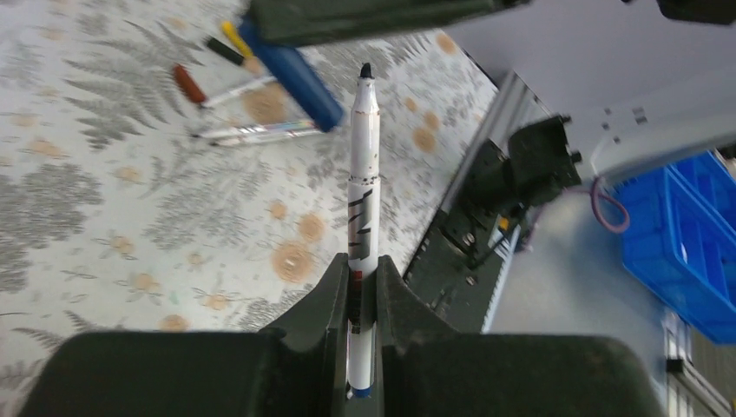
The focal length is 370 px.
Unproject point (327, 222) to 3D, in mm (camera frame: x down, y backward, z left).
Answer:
(12, -398, 44)

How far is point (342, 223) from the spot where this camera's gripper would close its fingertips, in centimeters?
25.9

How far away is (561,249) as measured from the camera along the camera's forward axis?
59.7 centimetres

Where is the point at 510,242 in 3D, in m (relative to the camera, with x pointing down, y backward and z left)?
(0.045, -0.534, -0.202)

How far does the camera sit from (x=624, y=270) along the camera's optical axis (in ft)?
2.214

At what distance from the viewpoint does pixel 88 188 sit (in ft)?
0.976

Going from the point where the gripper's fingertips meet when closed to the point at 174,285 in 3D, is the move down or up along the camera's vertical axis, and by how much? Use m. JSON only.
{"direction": "down", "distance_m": 0.041}

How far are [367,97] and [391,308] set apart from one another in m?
0.054

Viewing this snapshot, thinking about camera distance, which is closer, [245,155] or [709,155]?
[245,155]

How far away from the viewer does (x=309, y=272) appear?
369 mm

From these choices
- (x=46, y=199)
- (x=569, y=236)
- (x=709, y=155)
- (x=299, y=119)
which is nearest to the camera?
(x=46, y=199)

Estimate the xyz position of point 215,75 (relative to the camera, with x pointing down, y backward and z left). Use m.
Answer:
(-0.143, -0.388, 0.161)

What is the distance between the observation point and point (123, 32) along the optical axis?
0.354 m

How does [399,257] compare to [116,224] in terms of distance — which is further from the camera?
[399,257]

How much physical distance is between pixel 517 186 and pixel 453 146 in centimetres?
13.6

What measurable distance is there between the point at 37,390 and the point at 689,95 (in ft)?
1.549

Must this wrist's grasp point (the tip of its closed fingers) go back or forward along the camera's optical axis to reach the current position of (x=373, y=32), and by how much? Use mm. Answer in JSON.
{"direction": "back", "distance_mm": 34}

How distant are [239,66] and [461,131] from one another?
32.5 cm

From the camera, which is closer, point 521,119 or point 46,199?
point 46,199

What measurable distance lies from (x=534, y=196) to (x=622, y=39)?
1.224ft

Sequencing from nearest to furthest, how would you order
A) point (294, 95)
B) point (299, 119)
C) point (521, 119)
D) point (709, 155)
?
point (294, 95)
point (299, 119)
point (521, 119)
point (709, 155)

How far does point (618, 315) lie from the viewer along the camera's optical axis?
61.7cm

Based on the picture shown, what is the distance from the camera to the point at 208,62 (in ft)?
1.276

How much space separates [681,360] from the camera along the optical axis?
2.115 feet

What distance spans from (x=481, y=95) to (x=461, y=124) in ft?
0.310

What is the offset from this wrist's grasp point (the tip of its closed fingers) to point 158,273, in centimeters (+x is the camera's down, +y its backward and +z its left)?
(3.1, -15.4, 17.0)

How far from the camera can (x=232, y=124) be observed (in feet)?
1.244
